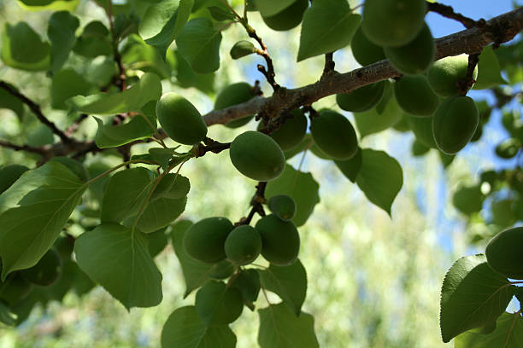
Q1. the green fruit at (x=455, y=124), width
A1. 2.6cm

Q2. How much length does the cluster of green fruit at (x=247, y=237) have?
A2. 7.8cm

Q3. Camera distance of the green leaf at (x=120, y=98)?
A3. 40.3cm

